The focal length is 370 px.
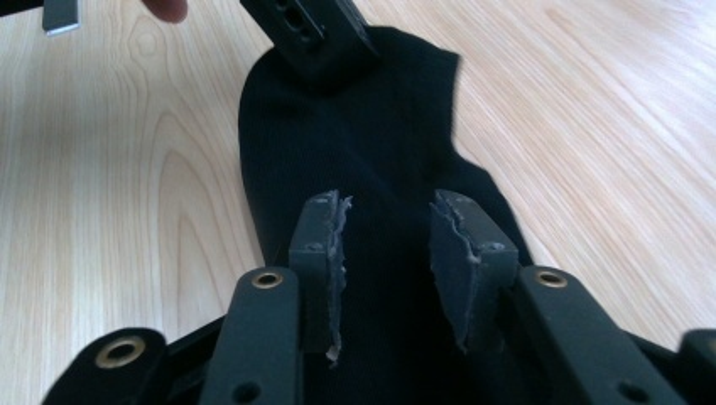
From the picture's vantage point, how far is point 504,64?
19.1 centimetres

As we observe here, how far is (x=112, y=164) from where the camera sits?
6.80 inches

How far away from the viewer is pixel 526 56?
0.193m

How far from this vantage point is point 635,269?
131 millimetres

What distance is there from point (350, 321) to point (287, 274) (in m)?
0.037

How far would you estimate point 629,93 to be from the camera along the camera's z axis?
17.5cm

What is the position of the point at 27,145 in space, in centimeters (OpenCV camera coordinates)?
(-16.5, -2.9, 18.3)

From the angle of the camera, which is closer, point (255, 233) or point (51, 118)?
point (255, 233)

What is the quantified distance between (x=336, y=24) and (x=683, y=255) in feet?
0.478

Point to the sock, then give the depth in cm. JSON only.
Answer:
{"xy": [380, 137], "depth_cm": 12.2}

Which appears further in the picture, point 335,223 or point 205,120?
point 205,120

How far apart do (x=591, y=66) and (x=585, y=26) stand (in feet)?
0.112

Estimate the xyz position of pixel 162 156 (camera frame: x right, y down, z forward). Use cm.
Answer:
(-9.2, -2.2, 17.3)

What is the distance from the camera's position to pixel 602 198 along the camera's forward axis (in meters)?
0.147

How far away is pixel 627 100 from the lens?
0.173 m

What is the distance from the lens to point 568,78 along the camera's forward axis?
0.599 feet

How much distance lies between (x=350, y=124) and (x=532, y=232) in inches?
3.21

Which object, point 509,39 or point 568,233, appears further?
point 509,39
